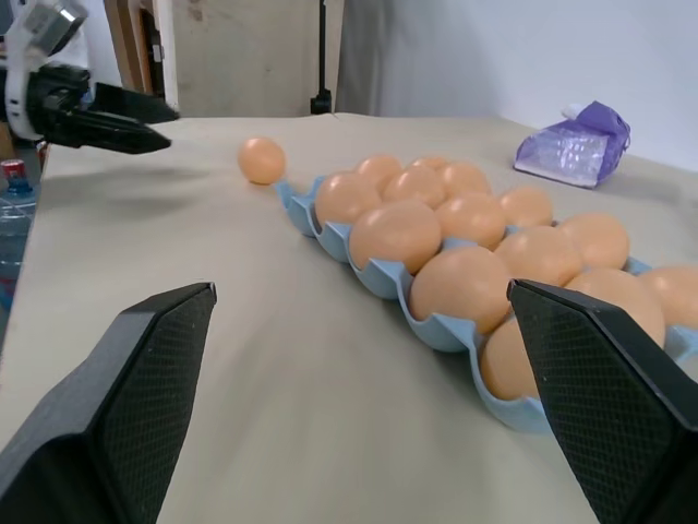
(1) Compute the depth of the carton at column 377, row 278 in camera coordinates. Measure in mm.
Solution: 224 mm
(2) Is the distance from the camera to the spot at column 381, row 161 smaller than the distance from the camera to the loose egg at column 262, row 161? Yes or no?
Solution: Yes
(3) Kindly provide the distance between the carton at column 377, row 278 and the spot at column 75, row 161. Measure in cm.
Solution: 36.1 cm
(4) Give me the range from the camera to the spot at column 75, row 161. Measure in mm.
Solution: 421 mm
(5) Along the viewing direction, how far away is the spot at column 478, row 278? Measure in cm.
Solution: 19.1 cm
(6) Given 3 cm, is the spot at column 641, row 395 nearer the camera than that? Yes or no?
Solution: No
